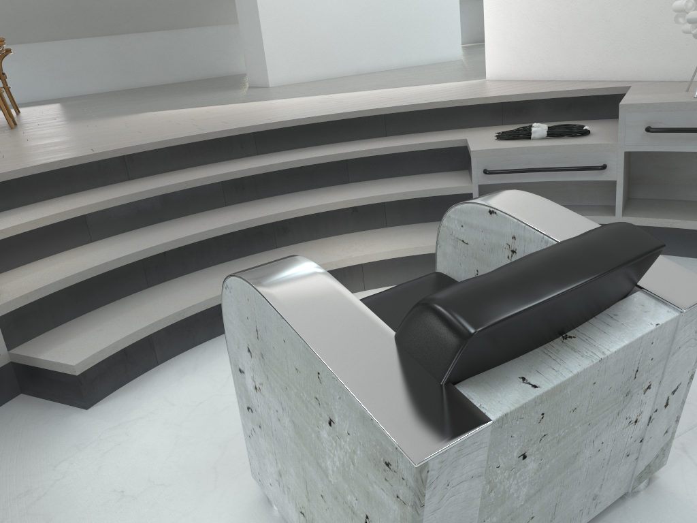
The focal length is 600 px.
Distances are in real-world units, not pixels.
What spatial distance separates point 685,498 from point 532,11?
336 centimetres

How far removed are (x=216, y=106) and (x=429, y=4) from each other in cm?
364

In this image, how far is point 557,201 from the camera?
3101mm

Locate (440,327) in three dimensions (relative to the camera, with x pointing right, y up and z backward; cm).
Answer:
(14, -13, -92)

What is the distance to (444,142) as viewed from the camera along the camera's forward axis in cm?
327

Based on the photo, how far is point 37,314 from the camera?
2.25 m

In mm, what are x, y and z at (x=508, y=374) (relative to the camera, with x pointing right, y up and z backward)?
(267, -218, -1005)

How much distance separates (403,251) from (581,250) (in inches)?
67.3

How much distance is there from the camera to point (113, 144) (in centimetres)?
331

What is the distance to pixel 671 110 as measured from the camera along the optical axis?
2573 millimetres

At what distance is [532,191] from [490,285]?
2317 mm

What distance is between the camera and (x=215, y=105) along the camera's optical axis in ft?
16.5

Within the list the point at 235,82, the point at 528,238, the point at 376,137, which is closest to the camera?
the point at 528,238

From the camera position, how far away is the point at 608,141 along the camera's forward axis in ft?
9.13

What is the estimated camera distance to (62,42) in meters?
10.0

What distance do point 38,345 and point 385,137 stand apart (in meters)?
2.20

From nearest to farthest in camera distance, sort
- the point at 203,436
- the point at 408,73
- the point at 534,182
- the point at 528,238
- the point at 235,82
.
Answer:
the point at 528,238, the point at 203,436, the point at 534,182, the point at 408,73, the point at 235,82

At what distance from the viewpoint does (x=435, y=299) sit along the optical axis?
94 centimetres

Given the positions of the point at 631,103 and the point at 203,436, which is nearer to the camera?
the point at 203,436

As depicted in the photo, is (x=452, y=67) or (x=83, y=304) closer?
(x=83, y=304)

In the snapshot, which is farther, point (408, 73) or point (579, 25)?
point (408, 73)

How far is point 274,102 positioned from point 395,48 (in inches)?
121

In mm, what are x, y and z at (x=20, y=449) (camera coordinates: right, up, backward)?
(-1023, -642, -1884)
